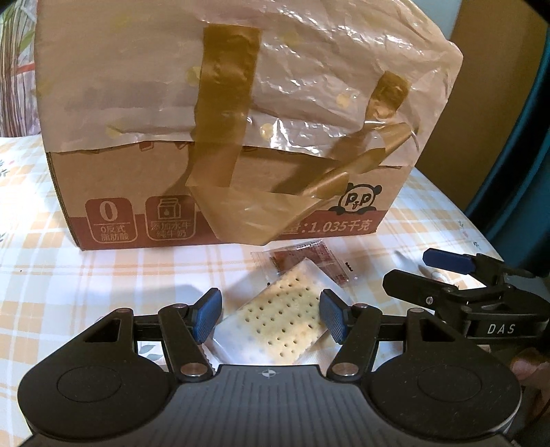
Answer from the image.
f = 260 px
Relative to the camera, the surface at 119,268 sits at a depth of 6.7 inches.
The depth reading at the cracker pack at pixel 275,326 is 5.1 inches.
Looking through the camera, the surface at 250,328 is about 5.0 inches away.
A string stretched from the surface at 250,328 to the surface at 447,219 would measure 14.9 inches.
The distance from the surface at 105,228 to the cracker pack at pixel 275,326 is 5.4 inches.
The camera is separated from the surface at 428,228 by 12.2 inches.
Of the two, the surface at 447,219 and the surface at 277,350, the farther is the surface at 447,219.
